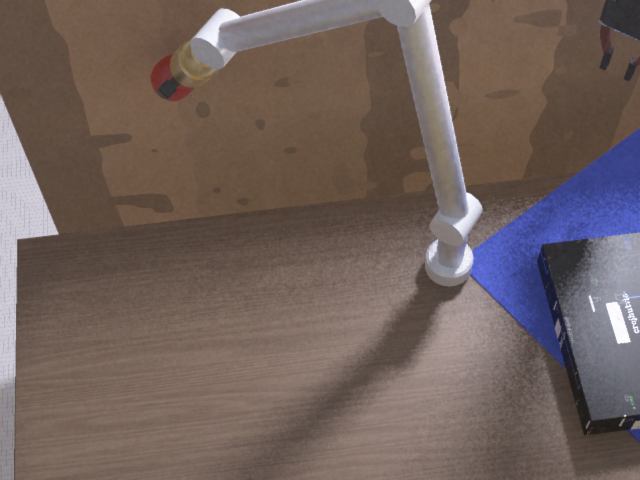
(1) Estimate the extra distance from the camera to point x=181, y=178 compared with point x=555, y=278.
Solution: Approx. 1.5 feet.
(2) Can you tell how far point x=359, y=475 is from the camera?
Solution: Approx. 5.1 feet.
(3) Work out which of point x=385, y=7 and point x=316, y=182 is closer to the camera.
Solution: Point x=385, y=7.
(4) How far off is point x=415, y=26 from whoever took this picture?
Solution: Approx. 4.3 feet.
